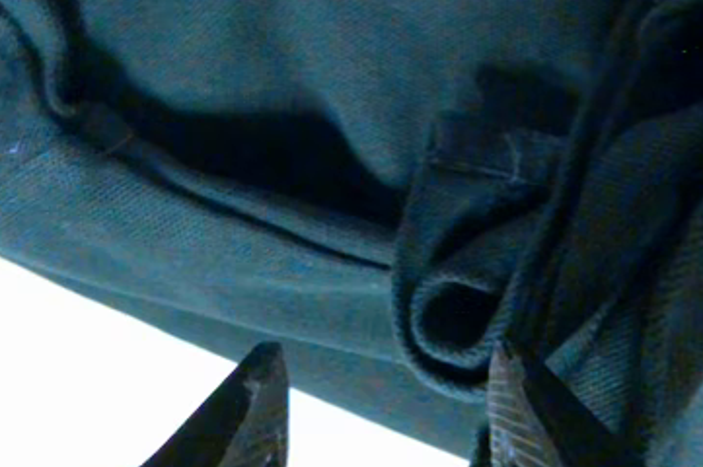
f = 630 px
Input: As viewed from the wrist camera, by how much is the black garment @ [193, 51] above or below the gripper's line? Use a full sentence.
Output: Viewed through the wrist-mounted camera, the black garment @ [193, 51] is displaced vertically from the gripper's boresight by 1.3 in up.
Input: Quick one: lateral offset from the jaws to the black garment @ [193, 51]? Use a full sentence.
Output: The left-right offset of the black garment @ [193, 51] with respect to the end effector is 1.7 in to the left.
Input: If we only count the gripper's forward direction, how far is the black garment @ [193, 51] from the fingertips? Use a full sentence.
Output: The approach-axis offset between the TCP and the black garment @ [193, 51] is 2.7 in.
